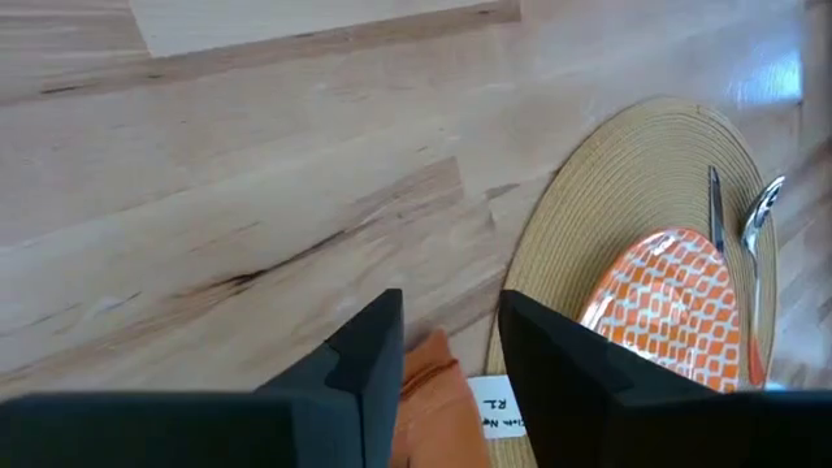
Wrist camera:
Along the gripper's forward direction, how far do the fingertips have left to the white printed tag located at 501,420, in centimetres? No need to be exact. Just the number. 9
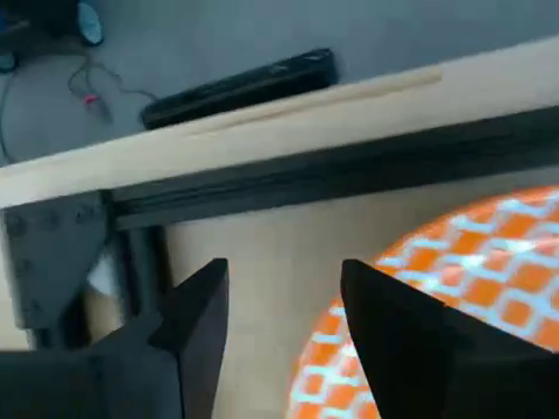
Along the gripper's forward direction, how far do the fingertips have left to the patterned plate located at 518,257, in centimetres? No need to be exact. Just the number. 2
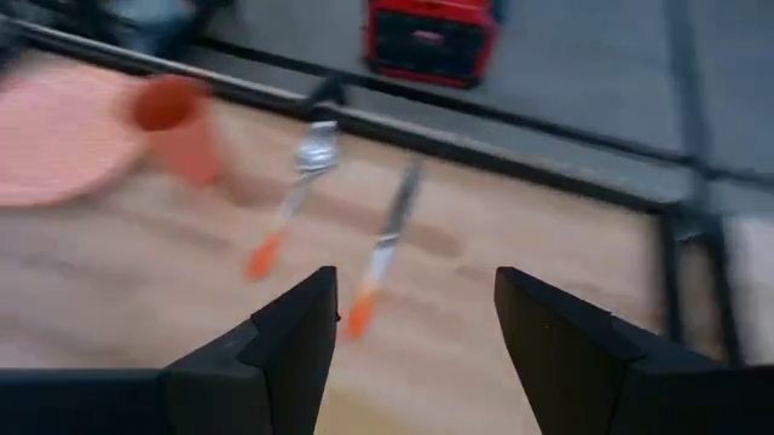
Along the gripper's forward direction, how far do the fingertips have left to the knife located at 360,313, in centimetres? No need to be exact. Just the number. 24
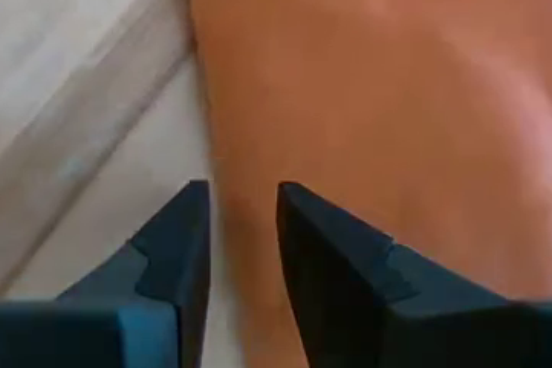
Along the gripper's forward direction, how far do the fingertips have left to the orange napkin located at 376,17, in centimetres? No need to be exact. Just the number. 4
